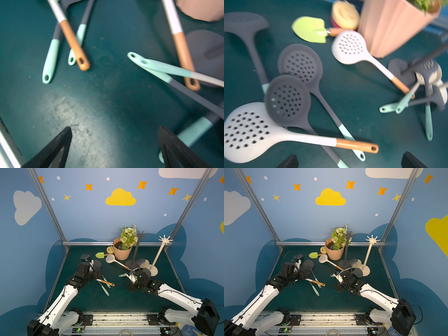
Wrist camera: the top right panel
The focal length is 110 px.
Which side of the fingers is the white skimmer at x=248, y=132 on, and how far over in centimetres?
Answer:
17.7 to the left
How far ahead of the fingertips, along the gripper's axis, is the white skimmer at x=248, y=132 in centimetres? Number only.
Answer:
7.7
